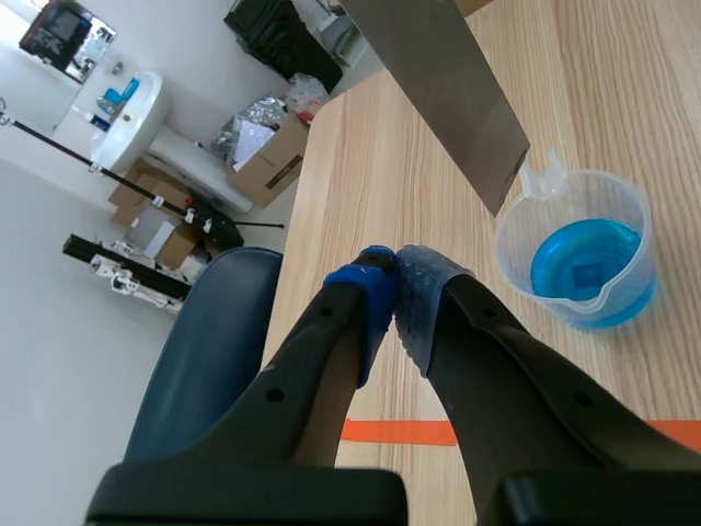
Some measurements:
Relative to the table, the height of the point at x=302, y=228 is 0.0 cm.
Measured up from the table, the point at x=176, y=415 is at 4.0 cm.
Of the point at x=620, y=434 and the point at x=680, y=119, the point at x=620, y=434 is higher.
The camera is 33.6 cm above the table.
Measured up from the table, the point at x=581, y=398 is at 26.1 cm.
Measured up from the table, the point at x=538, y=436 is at 26.2 cm.
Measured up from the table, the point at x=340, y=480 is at 29.9 cm.
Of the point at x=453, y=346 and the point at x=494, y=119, the point at x=453, y=346 is higher.
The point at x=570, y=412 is 26.6 cm above the table.
